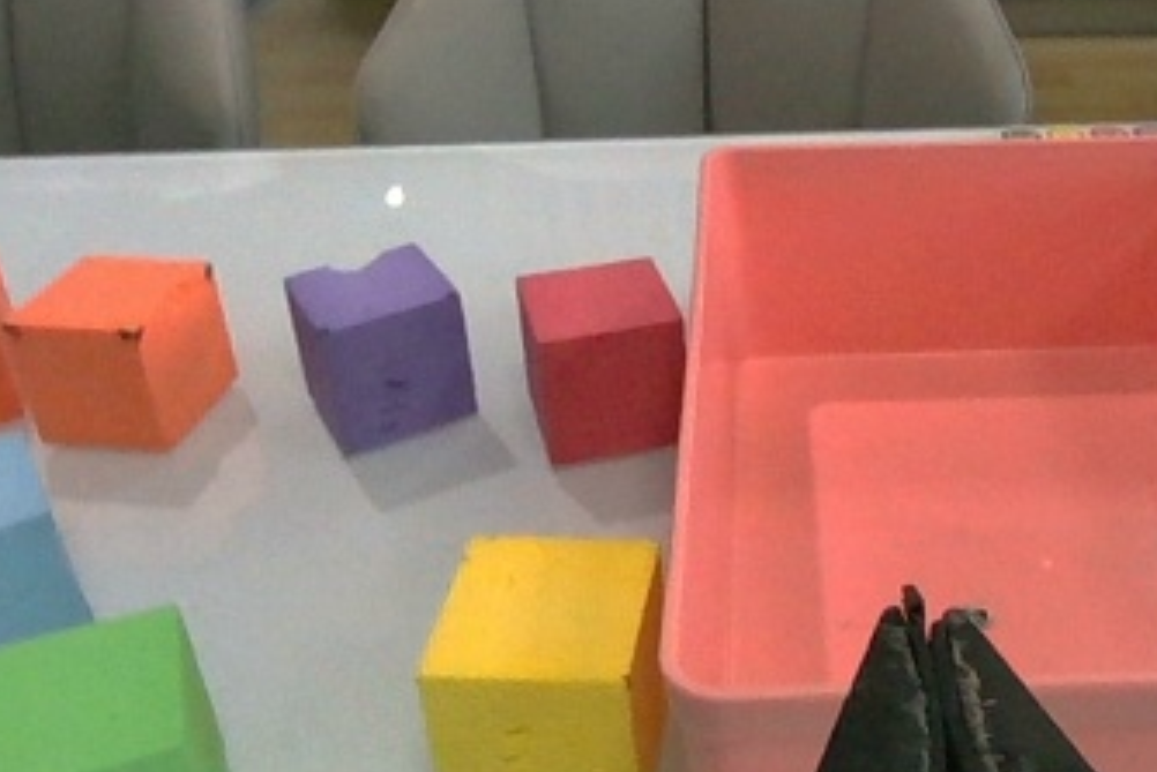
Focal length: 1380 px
What would you say the width of the orange cube at [122, 354] is?
=> 9 cm.
